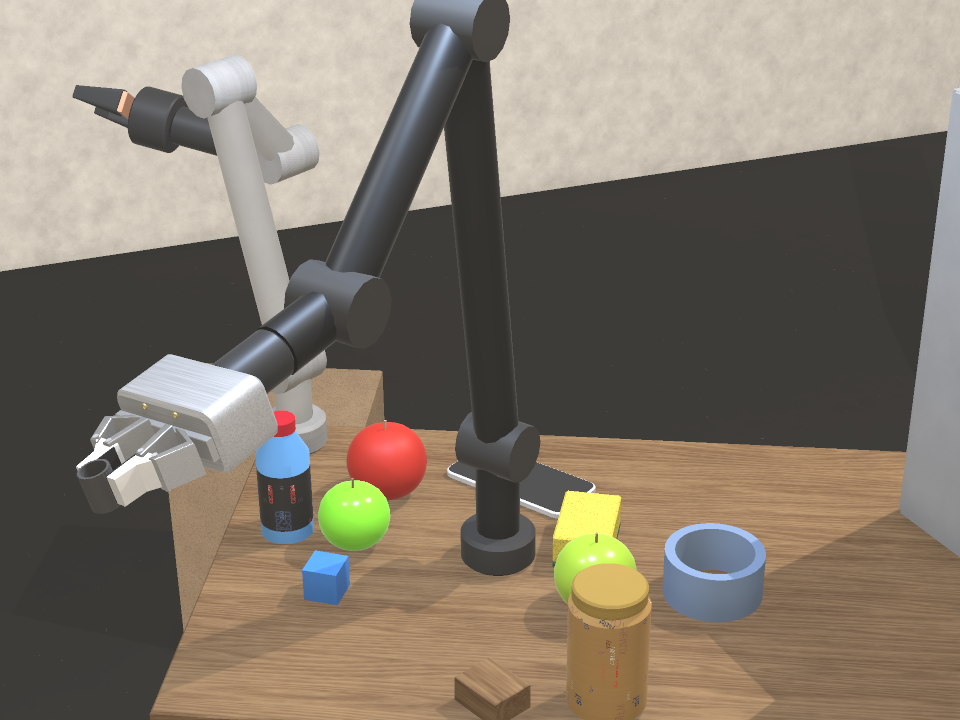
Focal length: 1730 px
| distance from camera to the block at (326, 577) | 1.64 m. |
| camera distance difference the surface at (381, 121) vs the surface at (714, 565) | 3.04 m. |
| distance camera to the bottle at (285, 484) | 1.71 m. |
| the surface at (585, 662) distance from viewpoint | 1.47 m. |
